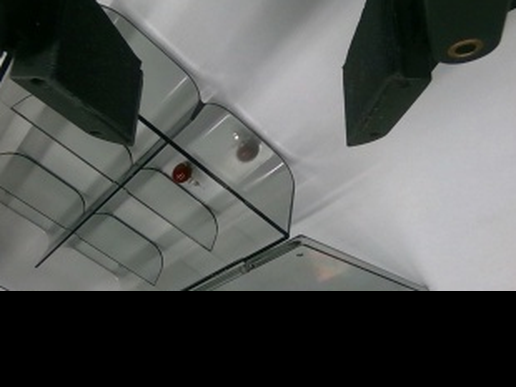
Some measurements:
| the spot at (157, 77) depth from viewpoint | 7 inches. |
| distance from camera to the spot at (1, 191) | 10 inches. |
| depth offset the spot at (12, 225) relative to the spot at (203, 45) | 4 inches. |
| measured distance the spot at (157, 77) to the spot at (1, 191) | 6 inches. |
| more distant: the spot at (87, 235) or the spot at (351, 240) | The spot at (87, 235). |
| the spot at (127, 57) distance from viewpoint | 4 inches. |
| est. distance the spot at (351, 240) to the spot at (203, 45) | 5 inches. |
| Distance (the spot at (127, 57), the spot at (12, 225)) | 9 inches. |
